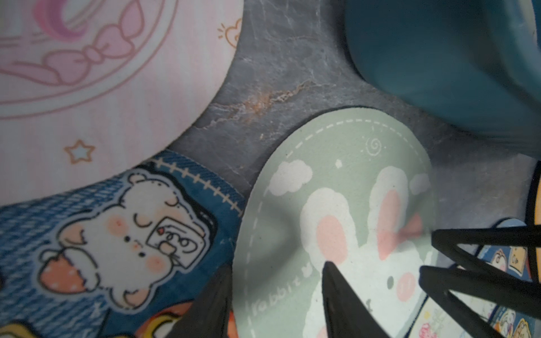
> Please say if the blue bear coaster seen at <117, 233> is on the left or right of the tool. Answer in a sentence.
Compared with the jaws, the blue bear coaster seen at <117, 233> is off to the left.
